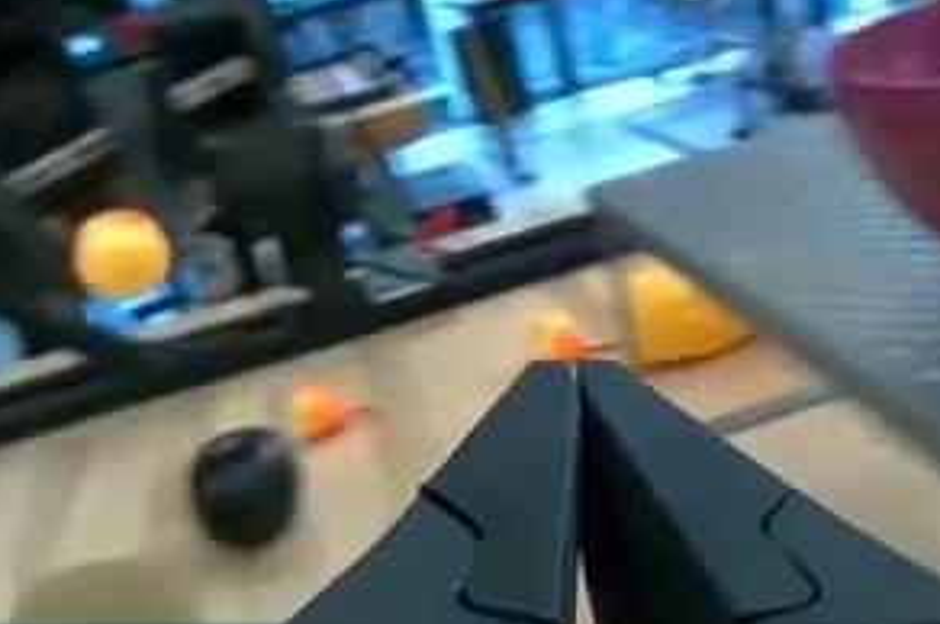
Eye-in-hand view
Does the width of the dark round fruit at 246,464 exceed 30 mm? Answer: yes
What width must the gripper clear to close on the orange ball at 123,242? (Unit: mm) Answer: That'd be about 32 mm.
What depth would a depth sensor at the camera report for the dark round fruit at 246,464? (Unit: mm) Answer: Maybe 511 mm.
